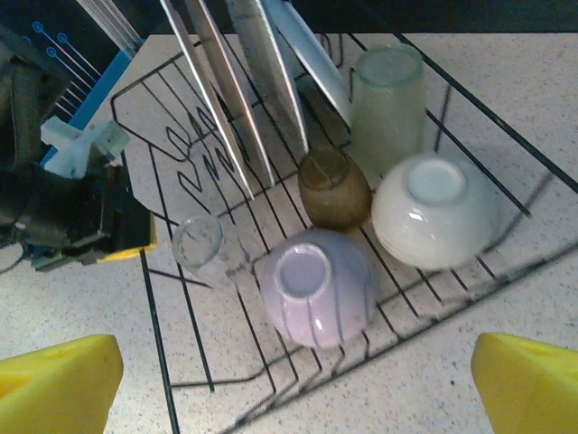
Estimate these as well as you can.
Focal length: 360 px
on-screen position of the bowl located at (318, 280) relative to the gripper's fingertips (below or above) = above
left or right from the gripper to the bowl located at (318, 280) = right
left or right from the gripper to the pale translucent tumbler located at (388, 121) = right
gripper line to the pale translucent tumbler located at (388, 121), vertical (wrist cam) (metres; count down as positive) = -0.011
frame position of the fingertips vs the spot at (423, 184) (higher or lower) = lower
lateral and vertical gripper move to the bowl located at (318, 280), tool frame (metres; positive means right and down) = (0.021, 0.101)
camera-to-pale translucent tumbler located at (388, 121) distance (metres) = 0.323
